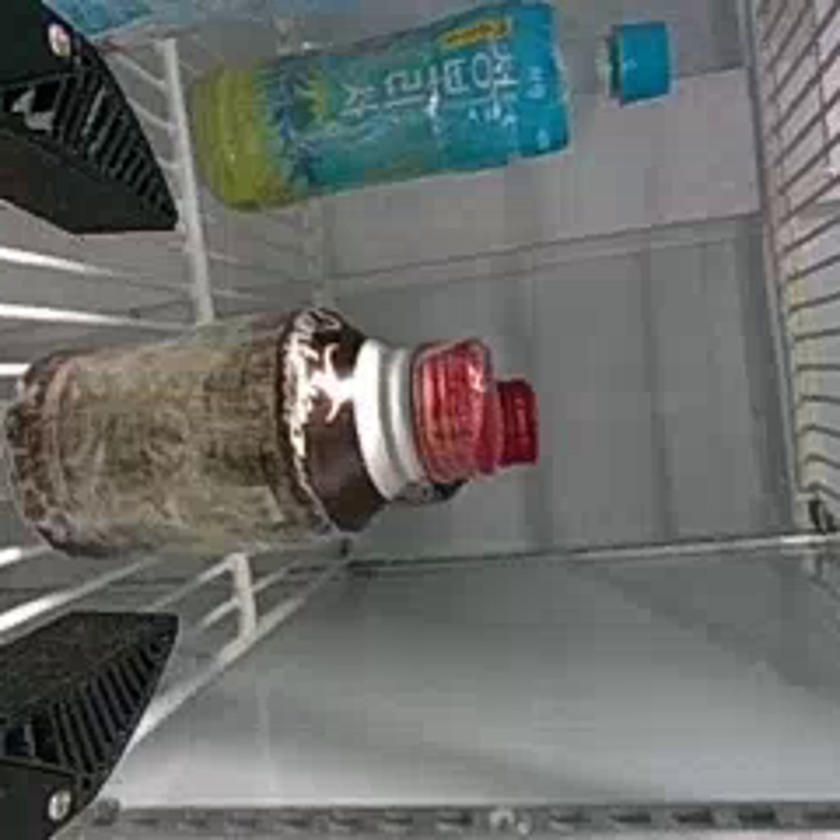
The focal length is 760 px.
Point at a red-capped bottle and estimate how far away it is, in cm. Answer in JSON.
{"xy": [229, 439], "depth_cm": 18.5}
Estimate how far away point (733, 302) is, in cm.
45.7
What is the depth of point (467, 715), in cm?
24.9
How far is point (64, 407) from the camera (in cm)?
19.6
